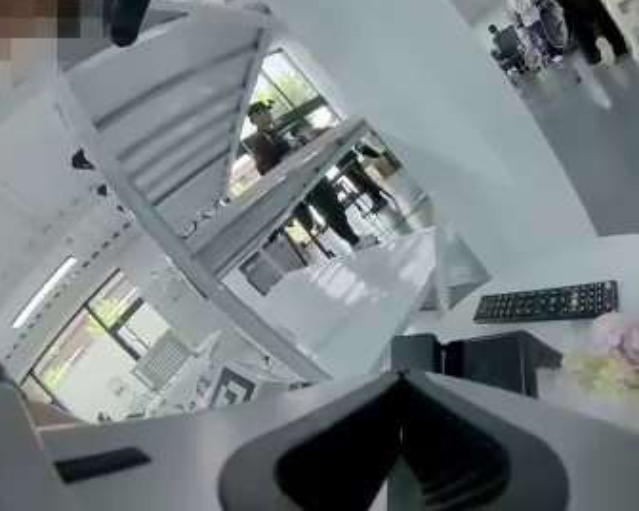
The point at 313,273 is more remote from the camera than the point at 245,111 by 520 mm.
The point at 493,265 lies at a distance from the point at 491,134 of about 339 mm.
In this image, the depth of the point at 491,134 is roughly 440 mm.
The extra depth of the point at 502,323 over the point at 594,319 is 100 mm.
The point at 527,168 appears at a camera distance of 470 mm.
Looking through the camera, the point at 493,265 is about 623 mm away.
